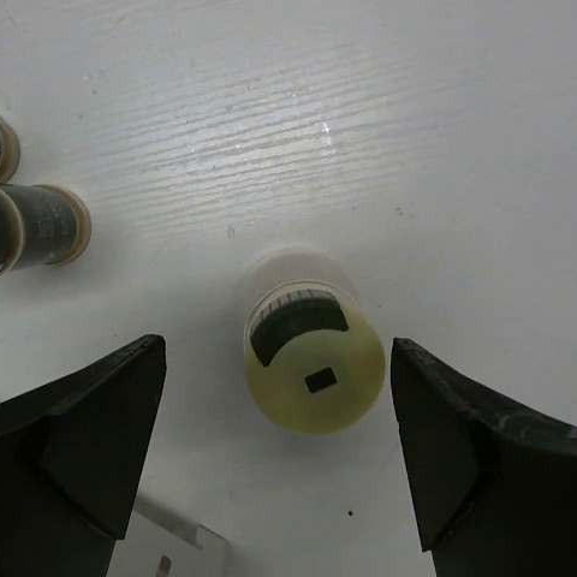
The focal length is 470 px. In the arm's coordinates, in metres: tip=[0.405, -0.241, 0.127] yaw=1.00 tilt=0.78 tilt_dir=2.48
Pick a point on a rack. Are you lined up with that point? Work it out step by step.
Rack: pixel (177, 547)
Going straight down, the gripper lands at: (275, 344)
Offset right in the image ≈ -0.048 m
Offset up in the image ≈ -0.128 m
Image right, in the arm's axes = (cos(yaw), sin(yaw)) = (cos(1.00), sin(1.00)) = (0.540, 0.841)
Image up, in the arm's axes = (-sin(yaw), cos(yaw)) = (-0.841, 0.540)
Move = offset right × image right + offset up × image up = -0.048 × (0.540, 0.841) + (-0.128) × (-0.841, 0.540) = (0.082, -0.109) m
Target = tip + move = (0.405, -0.241) + (0.082, -0.109) = (0.487, -0.350) m
Length of the move = √(0.082² + (-0.109)²) = 0.136 m
Lined up (within 0.02 m)? 0.136 ≥ 0.02, so no
